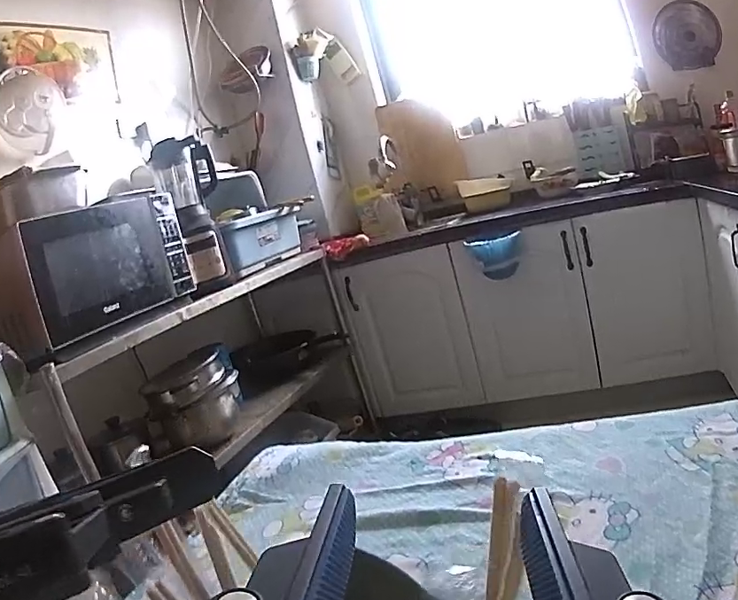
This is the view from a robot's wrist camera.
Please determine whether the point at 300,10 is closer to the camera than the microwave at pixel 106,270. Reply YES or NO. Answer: NO
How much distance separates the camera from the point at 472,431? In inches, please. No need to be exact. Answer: It's about 71 in away.
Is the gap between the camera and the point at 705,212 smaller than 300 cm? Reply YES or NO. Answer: YES
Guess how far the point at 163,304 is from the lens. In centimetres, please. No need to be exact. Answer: 121 cm.
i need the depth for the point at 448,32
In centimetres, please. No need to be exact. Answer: It's roughly 221 cm from the lens.
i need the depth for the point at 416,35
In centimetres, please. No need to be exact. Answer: The point at 416,35 sits about 227 cm away.
